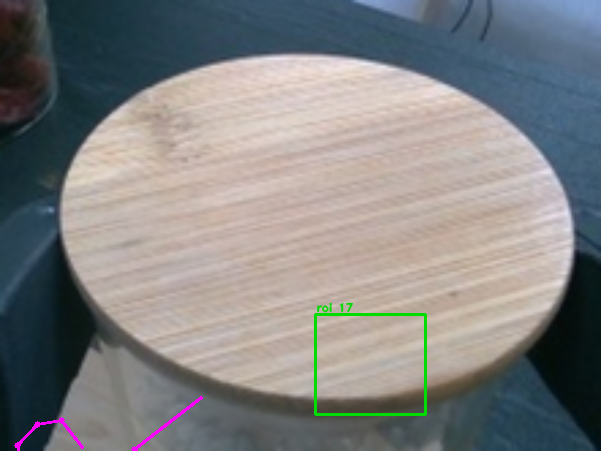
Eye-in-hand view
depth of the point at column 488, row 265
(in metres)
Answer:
0.076 meters
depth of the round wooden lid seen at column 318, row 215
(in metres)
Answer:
0.079 meters
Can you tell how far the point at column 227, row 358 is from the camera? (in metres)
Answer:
0.065 meters
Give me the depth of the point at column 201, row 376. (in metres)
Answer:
0.064 meters
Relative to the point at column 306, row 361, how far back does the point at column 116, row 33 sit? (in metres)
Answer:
0.183 meters
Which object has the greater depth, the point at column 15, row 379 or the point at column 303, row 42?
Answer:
the point at column 303, row 42
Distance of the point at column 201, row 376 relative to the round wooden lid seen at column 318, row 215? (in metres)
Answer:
0.025 meters
